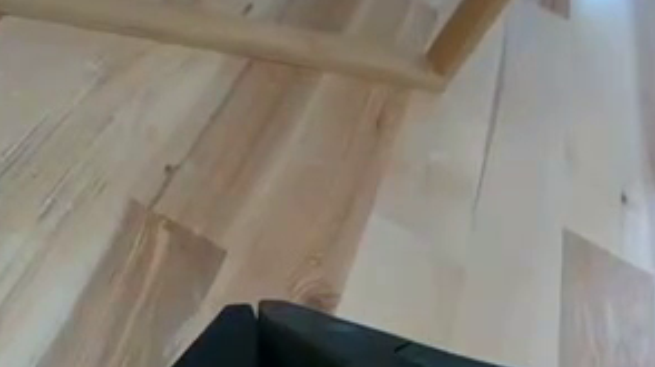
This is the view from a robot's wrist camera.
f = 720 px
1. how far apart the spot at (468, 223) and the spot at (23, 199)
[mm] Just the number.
188
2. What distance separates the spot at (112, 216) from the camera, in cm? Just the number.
24.7
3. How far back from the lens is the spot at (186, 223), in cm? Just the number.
25.9
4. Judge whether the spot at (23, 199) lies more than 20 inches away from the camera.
No.
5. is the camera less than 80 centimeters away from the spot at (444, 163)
Yes.
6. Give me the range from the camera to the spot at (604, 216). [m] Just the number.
0.372
